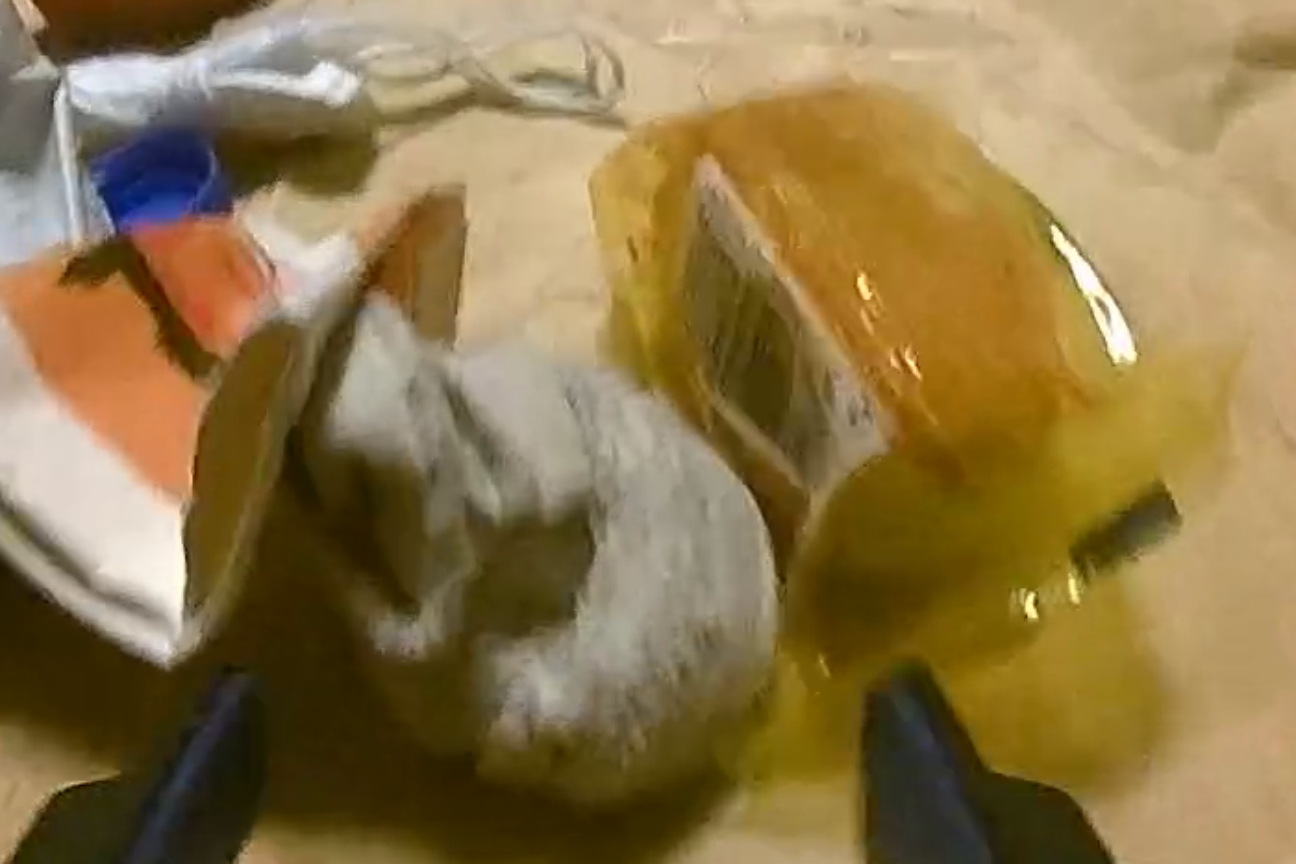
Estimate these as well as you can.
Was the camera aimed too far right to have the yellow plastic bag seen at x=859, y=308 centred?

no

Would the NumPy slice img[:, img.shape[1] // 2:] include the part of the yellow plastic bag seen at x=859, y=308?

yes

